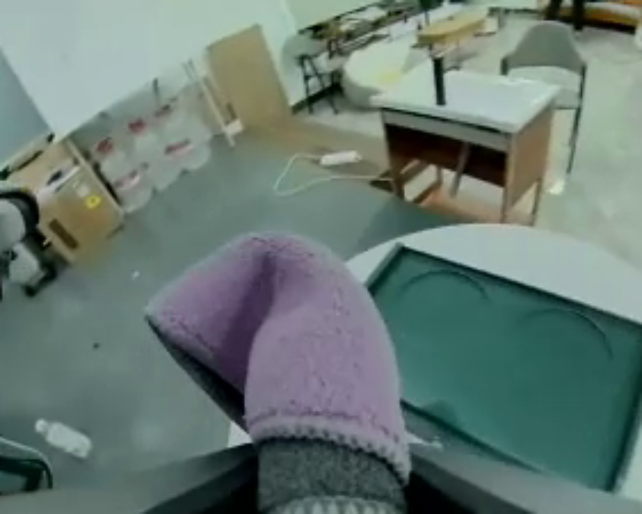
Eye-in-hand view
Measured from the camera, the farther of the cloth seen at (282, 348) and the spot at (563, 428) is the spot at (563, 428).
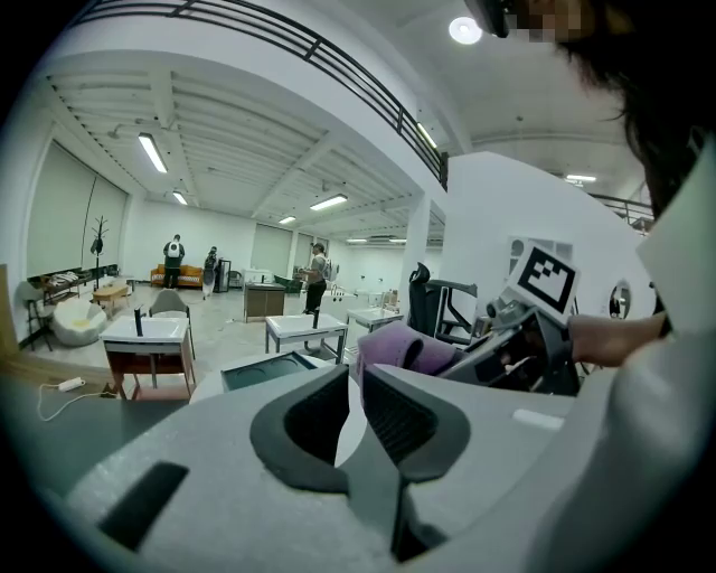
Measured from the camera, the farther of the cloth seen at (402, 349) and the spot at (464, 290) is the spot at (464, 290).
